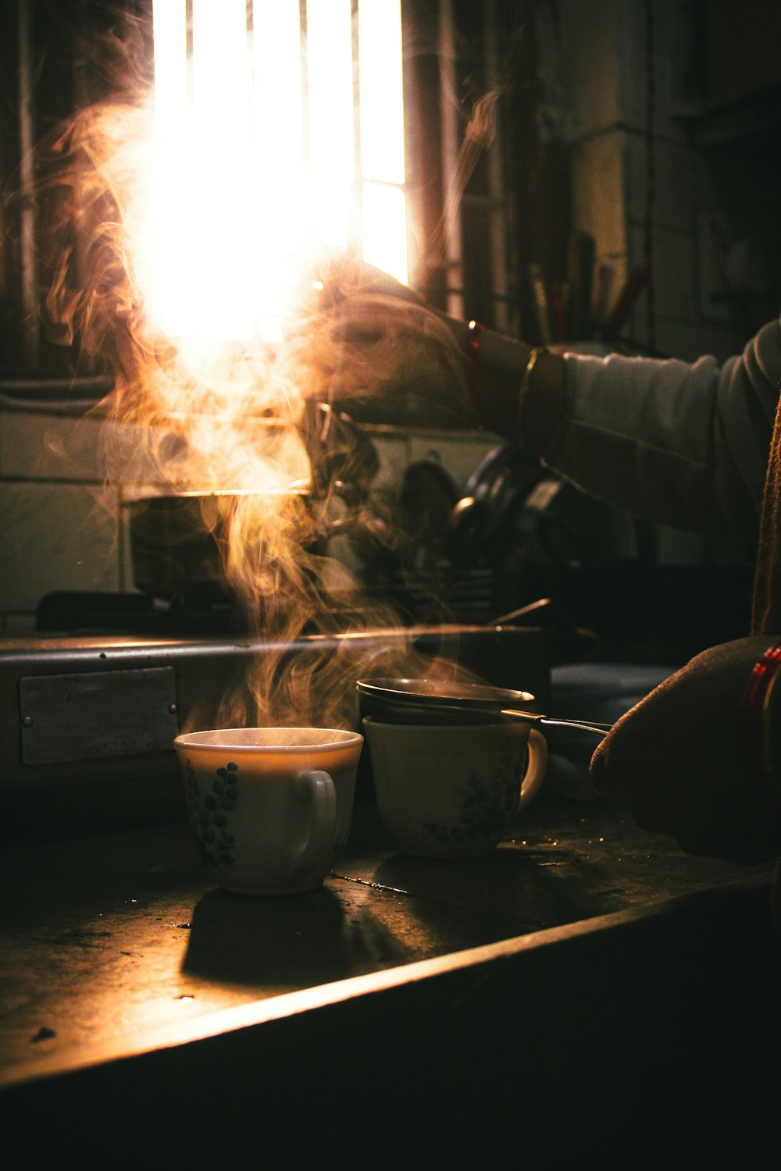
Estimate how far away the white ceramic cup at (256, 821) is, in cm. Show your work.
Edges: (174, 745), (362, 745)
Actual size ≈ 11.3 cm
Size in pixels = 362 - 174 = 188 px
Focal length ≈ 1000 px
Depth = focal length × actual size / size in pixels = 1000 × 11.3 / 188 = 60.1 cm
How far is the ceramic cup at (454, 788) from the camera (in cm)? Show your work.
Edges: (369, 758), (548, 758)
Actual size ≈ 12.4 cm
Size in pixels = 548 - 369 = 179 px
Depth = focal length × actual size / size in pixels = 1000 × 12.4 / 179 = 69.3 cm
